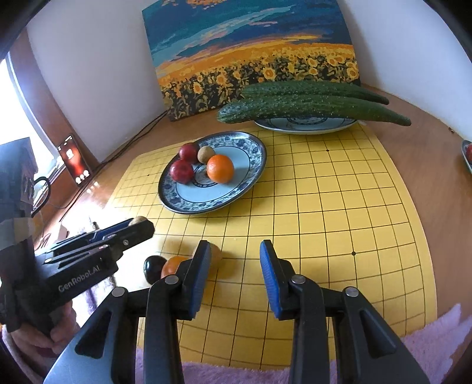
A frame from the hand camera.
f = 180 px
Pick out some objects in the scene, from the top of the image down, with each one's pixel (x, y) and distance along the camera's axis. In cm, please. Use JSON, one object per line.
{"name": "green cucumber", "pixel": [268, 88], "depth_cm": 28.2}
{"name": "green cucumber", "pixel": [302, 106], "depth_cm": 19.9}
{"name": "blue floral plate", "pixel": [313, 125], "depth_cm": 23.2}
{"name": "blue floral plate", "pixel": [247, 154], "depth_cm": 23.5}
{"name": "orange fruit", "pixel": [220, 169], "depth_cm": 19.4}
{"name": "yellow grid board", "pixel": [336, 206], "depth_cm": 15.6}
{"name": "black round object", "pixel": [153, 265], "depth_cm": 14.5}
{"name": "orange fruit", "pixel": [170, 267], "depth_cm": 13.4}

